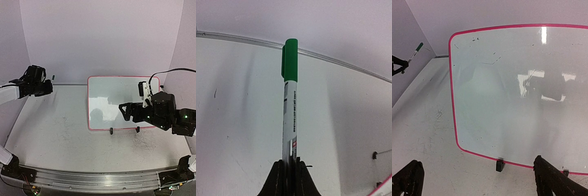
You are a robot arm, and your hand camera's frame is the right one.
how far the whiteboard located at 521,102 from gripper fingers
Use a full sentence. Measured from the fingertips, the whiteboard located at 521,102 is 19.0 centimeters away.
